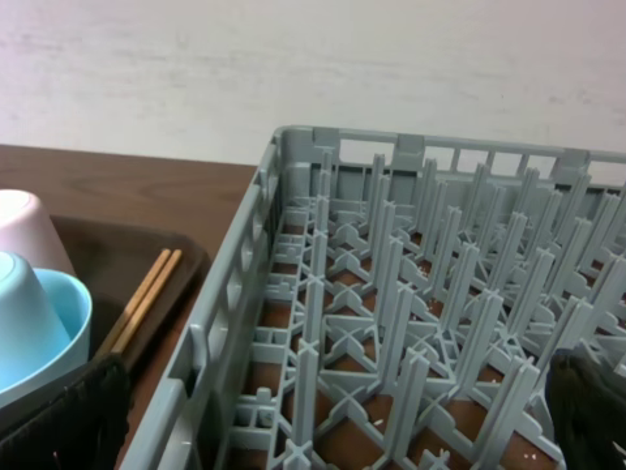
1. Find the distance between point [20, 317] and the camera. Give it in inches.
9.5 inches
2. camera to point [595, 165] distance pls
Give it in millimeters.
535 millimeters
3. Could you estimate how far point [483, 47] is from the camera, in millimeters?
502 millimeters
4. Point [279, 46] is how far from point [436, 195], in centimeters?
27.2 centimeters
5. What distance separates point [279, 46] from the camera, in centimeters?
52.7 centimeters
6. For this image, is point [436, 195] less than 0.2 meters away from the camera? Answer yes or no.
No
